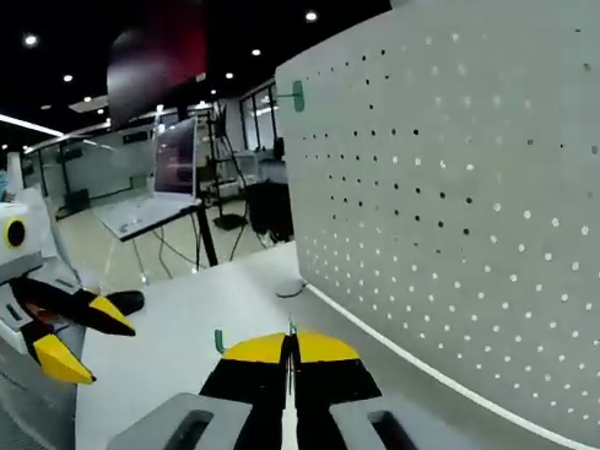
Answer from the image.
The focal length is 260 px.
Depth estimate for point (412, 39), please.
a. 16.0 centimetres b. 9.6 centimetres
a.
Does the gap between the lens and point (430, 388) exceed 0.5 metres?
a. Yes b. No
b.
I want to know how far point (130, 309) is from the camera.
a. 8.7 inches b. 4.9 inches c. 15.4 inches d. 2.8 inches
c.
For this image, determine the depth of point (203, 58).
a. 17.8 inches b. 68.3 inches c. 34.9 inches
a.
